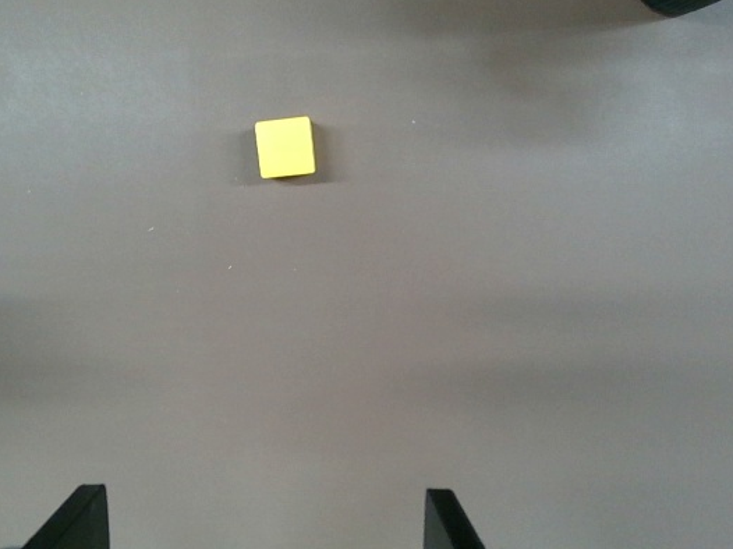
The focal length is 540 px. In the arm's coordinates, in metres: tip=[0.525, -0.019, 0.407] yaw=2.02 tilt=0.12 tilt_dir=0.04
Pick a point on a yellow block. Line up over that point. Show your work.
Yellow block: pixel (286, 137)
Where the gripper would land: (310, 275)
Error right in the image ≈ -0.019 m
Error up in the image ≈ 0.136 m
Image right, in the arm's axes = (cos(yaw), sin(yaw)) = (cos(2.02), sin(2.02)) = (-0.434, 0.901)
Image up, in the arm's axes = (-sin(yaw), cos(yaw)) = (-0.901, -0.434)
Move = error right × image right + error up × image up = -0.019 × (-0.434, 0.901) + 0.136 × (-0.901, -0.434) = (-0.114, -0.076) m
Goal = tip + move = (0.525, -0.019) + (-0.114, -0.076) = (0.411, -0.095) m
Length of the move = √((-0.114)² + (-0.076)²) = 0.137 m
Lined up before moving (within 0.02 m)? 0.137 ≥ 0.02, so no
